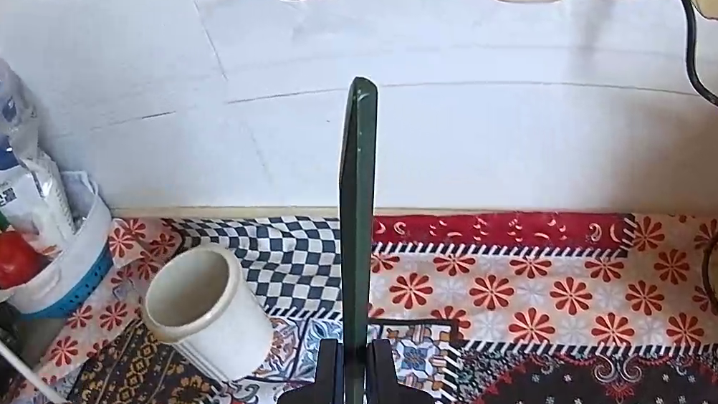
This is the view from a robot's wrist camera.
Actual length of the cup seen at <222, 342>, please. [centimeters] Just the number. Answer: 11.9
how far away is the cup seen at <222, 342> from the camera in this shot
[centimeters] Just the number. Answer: 33.5
